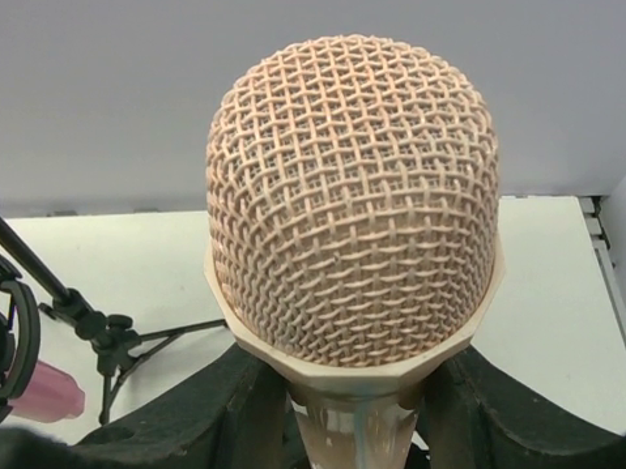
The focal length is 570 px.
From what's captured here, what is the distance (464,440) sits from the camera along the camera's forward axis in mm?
77

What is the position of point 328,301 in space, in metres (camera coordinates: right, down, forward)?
(0.003, 0.010, 0.084)

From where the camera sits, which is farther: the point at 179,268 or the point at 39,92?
the point at 179,268

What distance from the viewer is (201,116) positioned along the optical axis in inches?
20.58

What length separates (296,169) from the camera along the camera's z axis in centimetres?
7.9

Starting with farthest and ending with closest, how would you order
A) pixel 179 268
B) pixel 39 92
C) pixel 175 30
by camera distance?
pixel 179 268
pixel 39 92
pixel 175 30

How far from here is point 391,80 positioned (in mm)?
84

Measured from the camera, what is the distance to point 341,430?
0.393 ft

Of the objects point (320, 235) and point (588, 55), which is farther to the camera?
point (588, 55)

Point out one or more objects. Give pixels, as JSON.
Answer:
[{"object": "peach mesh-headed microphone", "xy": [354, 256]}]

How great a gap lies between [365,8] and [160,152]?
9.81 inches

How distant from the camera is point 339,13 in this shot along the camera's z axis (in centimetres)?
42.9

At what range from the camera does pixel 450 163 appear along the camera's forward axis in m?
0.08

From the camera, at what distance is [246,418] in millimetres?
86

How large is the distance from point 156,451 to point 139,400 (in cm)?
50.5

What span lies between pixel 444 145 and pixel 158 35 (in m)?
0.41

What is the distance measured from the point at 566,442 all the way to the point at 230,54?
440 millimetres

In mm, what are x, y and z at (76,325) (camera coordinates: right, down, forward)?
(-163, 64, 407)
